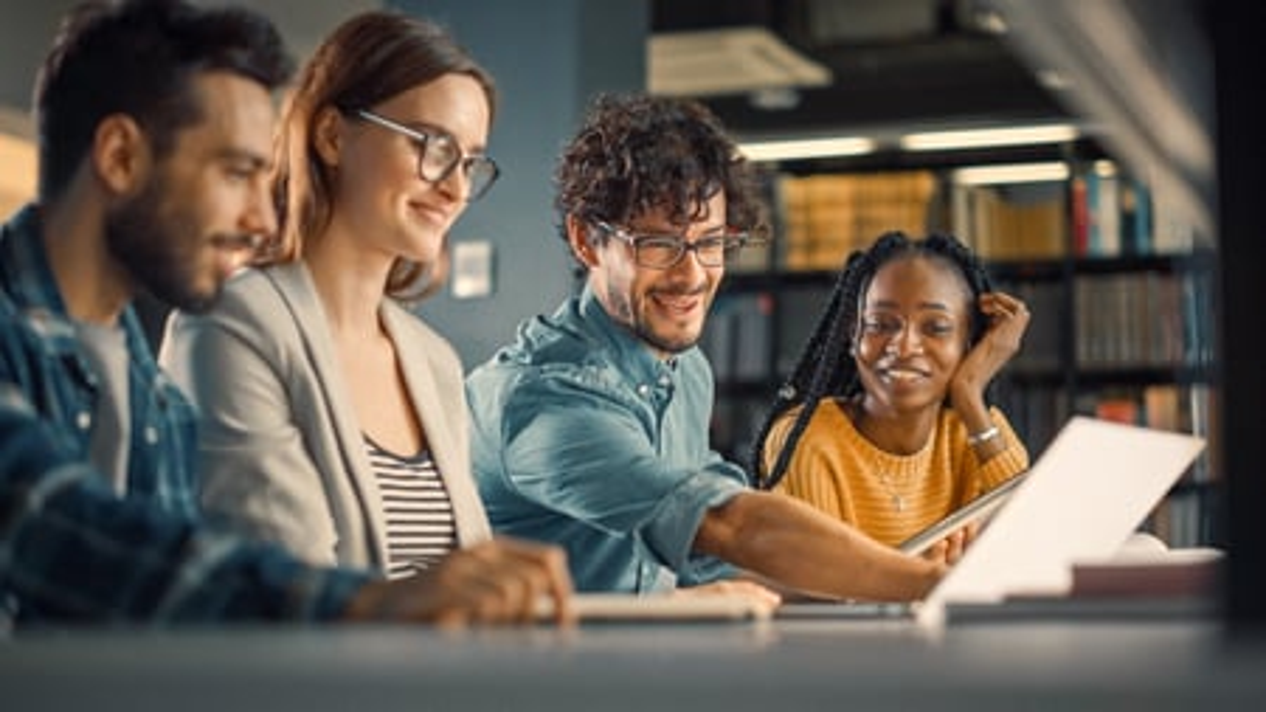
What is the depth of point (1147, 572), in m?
1.05
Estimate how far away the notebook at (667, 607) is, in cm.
99.7
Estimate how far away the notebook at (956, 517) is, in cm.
185.6
